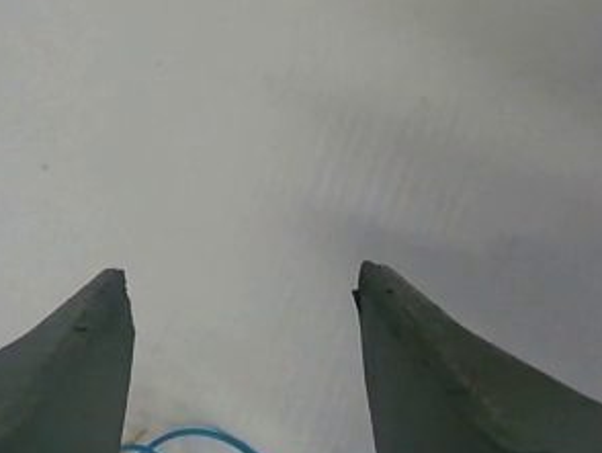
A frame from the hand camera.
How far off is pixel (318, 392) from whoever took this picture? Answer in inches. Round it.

9 in

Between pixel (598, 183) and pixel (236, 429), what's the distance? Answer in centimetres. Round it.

12 cm

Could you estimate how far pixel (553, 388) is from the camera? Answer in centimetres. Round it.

9 cm

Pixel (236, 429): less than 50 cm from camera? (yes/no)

yes

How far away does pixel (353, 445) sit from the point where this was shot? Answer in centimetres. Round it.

22 cm

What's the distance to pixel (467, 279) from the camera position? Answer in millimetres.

205 mm

